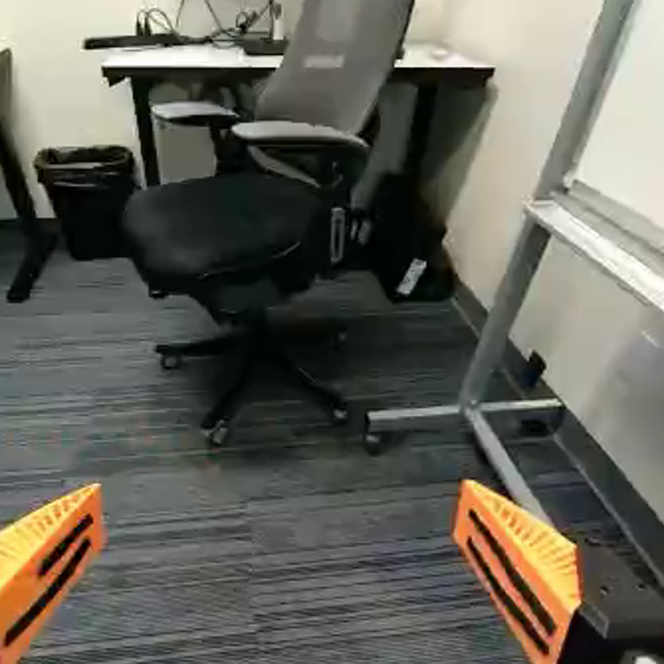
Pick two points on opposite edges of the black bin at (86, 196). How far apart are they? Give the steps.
Real size ≈ 45.1 cm
Endpoints: (86, 147), (86, 258)
Size in pixels = 258 - 147 = 111 px
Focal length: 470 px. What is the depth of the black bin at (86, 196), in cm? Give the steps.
Distance = focal length * real size / size in pixels = 470 * 45.1 / 111 = 191.0 cm
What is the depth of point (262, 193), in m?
1.182
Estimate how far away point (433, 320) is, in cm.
176.1
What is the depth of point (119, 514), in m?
1.122
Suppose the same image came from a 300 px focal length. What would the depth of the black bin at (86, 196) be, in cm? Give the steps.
Distance = focal length * real size / size in pixels = 300 * 45.1 / 111 = 121.9 cm
